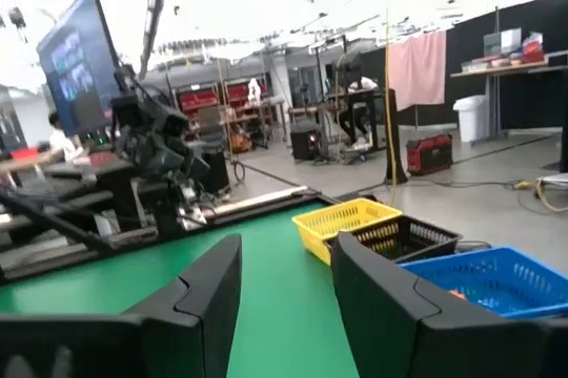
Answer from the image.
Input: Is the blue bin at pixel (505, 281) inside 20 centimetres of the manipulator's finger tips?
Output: No.
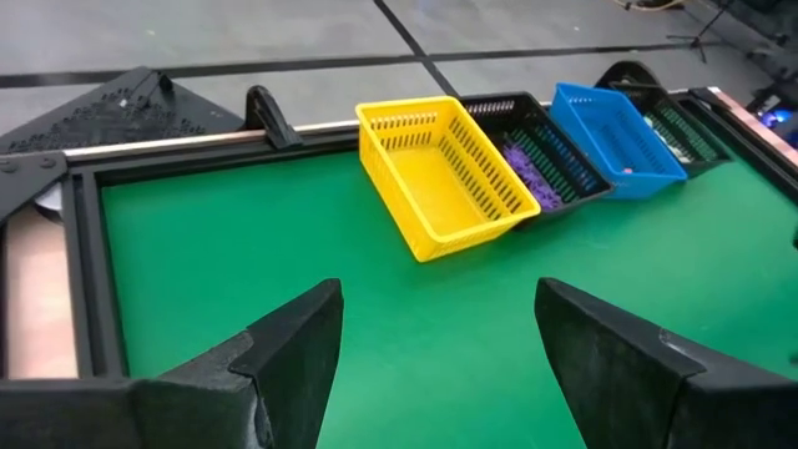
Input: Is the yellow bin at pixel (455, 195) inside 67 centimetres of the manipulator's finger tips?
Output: Yes.
